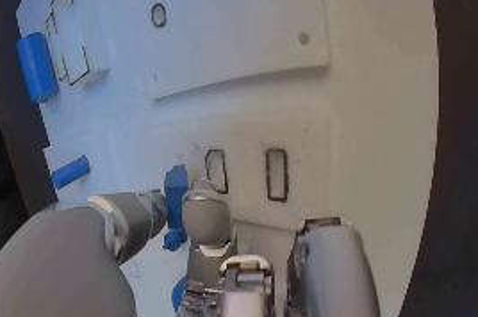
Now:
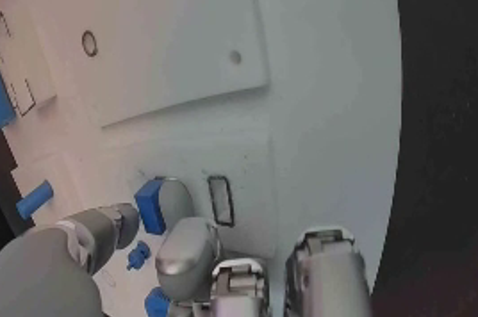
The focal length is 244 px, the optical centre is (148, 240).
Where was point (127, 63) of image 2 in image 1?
[196, 35]
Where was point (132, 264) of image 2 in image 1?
[167, 246]
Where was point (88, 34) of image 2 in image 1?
[158, 6]
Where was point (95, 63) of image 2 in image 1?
[161, 34]
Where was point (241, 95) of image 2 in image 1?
[303, 75]
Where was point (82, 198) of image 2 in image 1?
[119, 178]
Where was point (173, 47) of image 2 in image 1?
[245, 24]
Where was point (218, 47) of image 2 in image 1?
[288, 28]
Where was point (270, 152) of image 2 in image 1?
[327, 129]
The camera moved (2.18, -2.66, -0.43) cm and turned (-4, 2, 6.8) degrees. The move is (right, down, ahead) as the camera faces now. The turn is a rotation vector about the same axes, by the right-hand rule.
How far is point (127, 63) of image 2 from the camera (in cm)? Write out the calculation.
In image 1: (196, 35)
Lens distortion: too large to triangulate
Depth by eye ≈ 11.1 cm
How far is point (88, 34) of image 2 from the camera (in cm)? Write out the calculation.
In image 1: (158, 6)
Lens distortion: too large to triangulate
Depth by eye ≈ 11.7 cm
